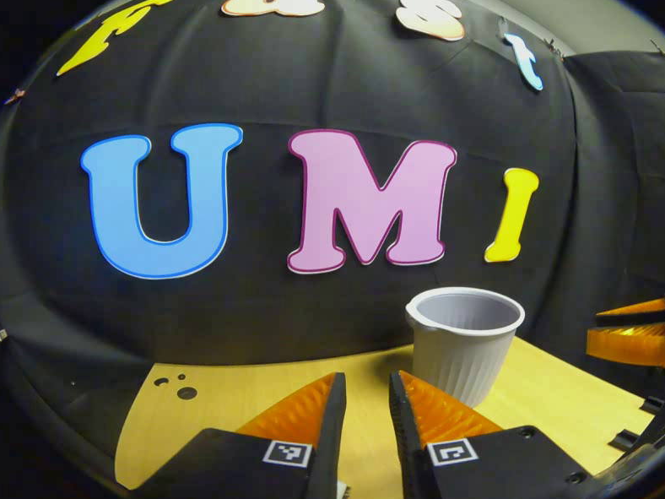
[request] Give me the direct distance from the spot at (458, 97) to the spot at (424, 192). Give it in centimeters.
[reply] 21.3 cm
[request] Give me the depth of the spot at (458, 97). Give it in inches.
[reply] 14.2 in
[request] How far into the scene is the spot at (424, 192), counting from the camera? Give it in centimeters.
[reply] 40.5 cm
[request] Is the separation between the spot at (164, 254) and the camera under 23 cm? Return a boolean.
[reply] false
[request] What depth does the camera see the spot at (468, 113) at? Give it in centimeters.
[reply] 37.4 cm
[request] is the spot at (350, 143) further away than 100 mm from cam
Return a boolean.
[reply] true
